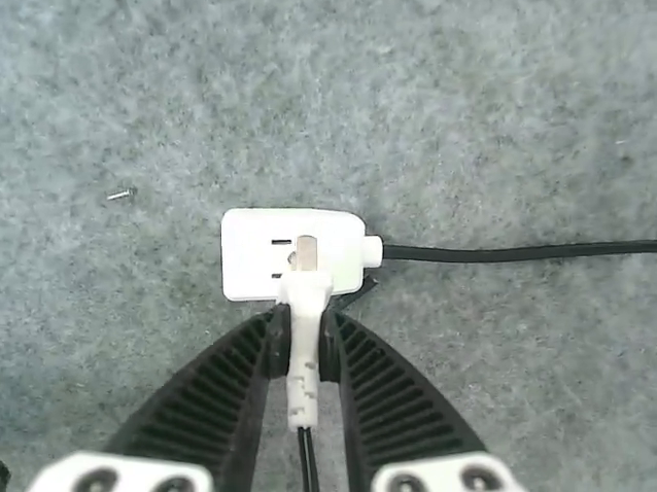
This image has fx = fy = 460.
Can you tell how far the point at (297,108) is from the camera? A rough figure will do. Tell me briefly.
It's about 16 cm away.

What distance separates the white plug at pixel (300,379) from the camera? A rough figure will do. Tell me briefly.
13 cm from the camera.

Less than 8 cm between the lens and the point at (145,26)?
nope

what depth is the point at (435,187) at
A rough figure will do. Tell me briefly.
Around 17 cm.

